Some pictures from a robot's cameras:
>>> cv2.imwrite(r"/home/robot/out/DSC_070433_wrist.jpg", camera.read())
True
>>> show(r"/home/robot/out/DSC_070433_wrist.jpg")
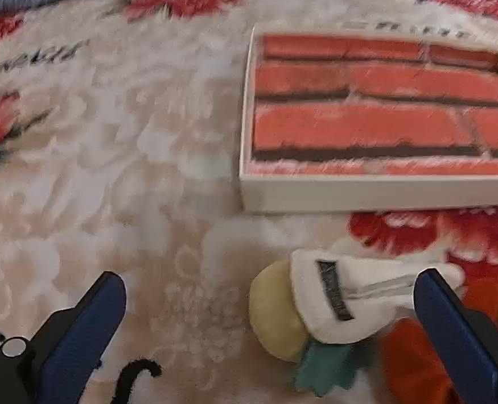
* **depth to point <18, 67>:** 442 millimetres.
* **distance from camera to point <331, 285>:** 166 millimetres.
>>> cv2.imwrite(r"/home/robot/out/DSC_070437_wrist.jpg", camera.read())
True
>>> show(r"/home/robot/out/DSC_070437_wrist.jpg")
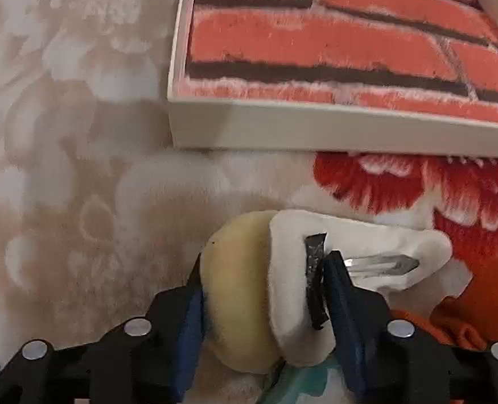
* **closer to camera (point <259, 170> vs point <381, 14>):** Point <259, 170>.
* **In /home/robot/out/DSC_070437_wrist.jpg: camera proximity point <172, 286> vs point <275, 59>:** Point <172, 286>.
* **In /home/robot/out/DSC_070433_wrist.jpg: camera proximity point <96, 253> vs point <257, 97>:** Point <96, 253>.
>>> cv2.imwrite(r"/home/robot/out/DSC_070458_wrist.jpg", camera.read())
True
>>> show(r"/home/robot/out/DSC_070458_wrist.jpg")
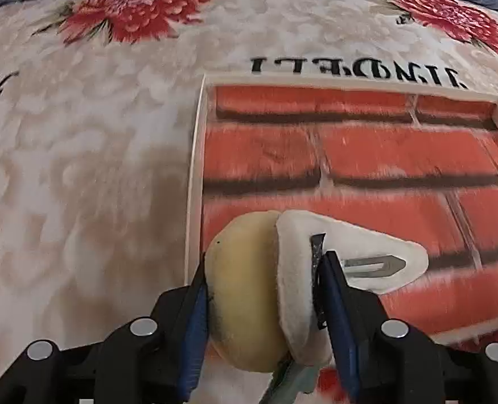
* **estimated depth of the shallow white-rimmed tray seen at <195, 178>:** 241 millimetres.
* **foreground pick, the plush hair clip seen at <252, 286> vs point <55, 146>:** The plush hair clip seen at <252, 286>.
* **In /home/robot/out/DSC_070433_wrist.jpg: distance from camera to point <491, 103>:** 305 millimetres.
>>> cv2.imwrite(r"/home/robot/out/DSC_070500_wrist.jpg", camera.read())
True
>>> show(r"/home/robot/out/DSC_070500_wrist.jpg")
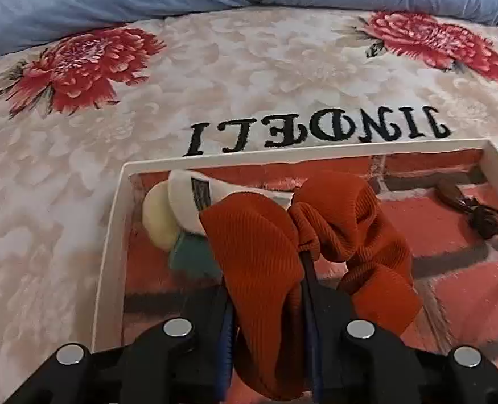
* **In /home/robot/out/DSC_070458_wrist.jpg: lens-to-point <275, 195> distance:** 259 millimetres.
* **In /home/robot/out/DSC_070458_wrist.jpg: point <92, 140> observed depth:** 292 millimetres.
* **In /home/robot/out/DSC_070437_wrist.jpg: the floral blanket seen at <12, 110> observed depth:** 170 millimetres.
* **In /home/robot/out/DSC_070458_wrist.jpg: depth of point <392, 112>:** 325 millimetres.
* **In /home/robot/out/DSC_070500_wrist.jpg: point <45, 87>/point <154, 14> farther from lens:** Point <154, 14>.
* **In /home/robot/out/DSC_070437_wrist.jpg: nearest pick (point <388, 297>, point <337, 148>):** Point <388, 297>.
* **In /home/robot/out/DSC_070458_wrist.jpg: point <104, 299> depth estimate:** 208 millimetres.
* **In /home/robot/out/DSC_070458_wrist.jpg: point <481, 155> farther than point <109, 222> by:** 53 millimetres.
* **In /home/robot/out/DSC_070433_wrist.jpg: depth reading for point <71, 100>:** 353 millimetres.
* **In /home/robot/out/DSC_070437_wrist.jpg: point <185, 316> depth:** 88 millimetres.
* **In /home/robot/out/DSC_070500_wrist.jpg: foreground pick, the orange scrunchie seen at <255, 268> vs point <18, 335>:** The orange scrunchie seen at <255, 268>.
